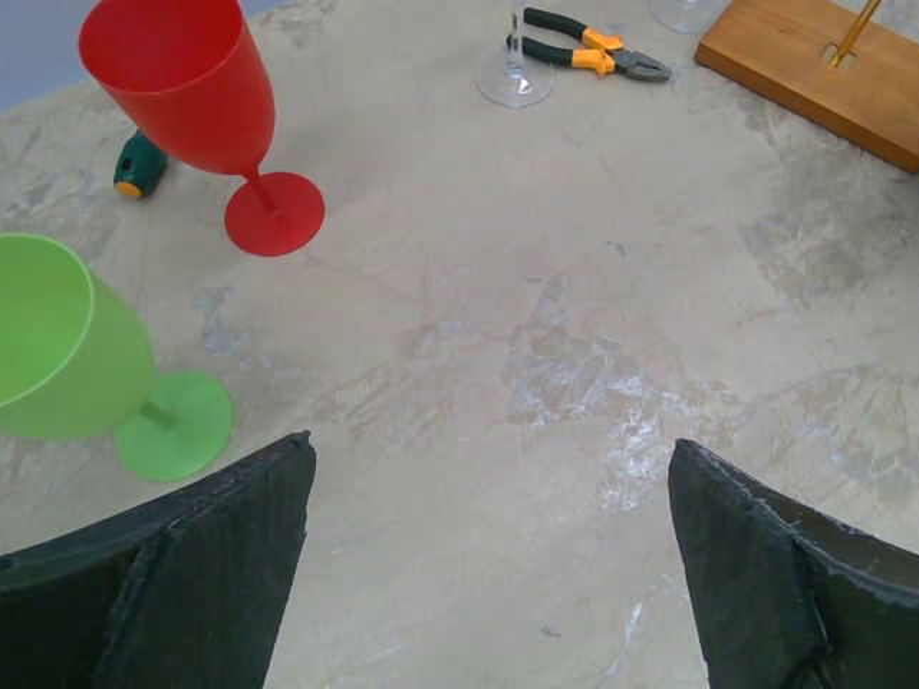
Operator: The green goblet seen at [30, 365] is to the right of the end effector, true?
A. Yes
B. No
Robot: B
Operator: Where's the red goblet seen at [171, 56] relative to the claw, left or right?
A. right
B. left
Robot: B
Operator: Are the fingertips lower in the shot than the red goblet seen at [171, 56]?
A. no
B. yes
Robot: B
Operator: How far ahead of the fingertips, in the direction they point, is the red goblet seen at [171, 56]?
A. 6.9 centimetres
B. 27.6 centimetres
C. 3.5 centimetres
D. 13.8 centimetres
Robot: B
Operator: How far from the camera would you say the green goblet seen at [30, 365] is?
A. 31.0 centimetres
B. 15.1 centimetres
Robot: A
